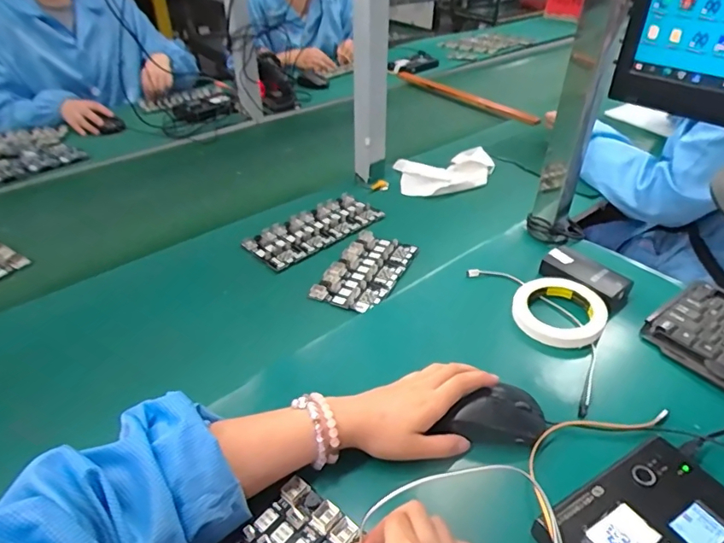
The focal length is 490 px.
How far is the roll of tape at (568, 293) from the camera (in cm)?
59.7
